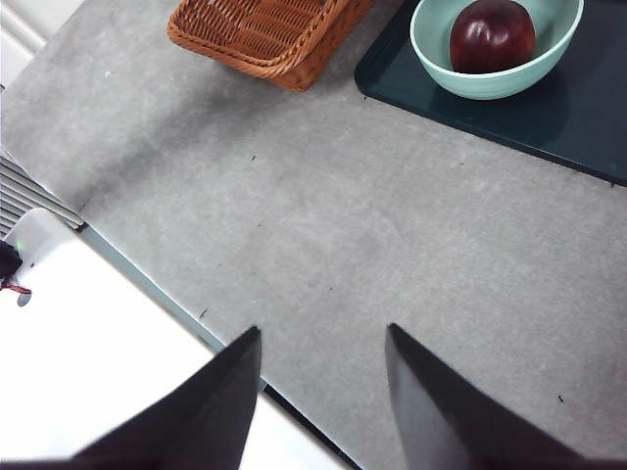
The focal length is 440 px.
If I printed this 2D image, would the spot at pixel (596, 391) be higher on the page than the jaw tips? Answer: no
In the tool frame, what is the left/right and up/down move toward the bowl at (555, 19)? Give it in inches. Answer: right by 7.0, then up by 4.1
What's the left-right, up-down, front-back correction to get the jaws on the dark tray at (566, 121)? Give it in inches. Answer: right by 7.2, then up by 1.2, then forward by 9.3
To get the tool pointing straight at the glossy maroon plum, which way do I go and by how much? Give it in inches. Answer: right by 4.9, then up by 3.6
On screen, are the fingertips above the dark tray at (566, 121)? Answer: no
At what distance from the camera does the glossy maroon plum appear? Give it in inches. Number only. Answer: 12.7
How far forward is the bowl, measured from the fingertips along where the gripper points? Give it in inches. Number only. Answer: 10.7
